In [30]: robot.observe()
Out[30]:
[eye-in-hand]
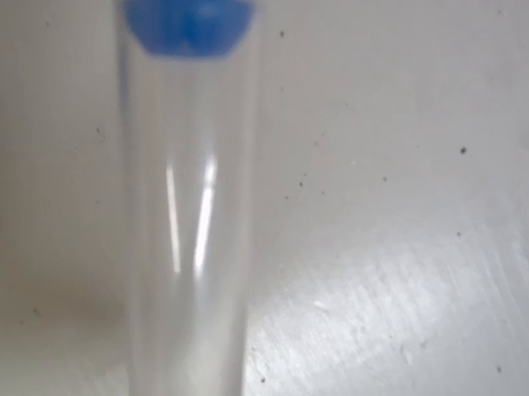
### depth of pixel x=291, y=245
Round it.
Close to 13 cm.

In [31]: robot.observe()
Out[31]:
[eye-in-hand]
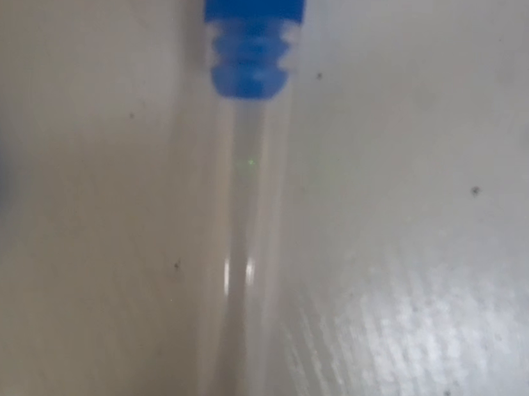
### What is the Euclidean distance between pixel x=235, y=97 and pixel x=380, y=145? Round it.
I'd say 3 cm.

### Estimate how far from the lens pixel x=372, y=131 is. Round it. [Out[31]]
I'd say 8 cm.

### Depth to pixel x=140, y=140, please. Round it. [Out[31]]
About 8 cm from the camera.

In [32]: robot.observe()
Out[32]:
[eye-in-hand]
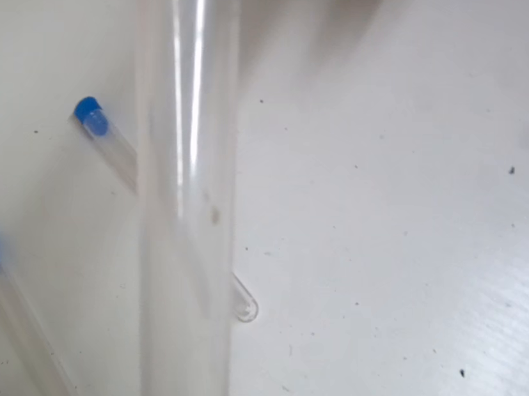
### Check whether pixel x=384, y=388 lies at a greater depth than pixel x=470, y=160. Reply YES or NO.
NO

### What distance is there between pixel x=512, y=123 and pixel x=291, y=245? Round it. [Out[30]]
About 7 cm, straight-line.

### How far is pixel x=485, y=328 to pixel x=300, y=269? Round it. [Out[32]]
roughly 9 cm

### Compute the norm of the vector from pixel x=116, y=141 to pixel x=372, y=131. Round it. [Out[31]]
~5 cm

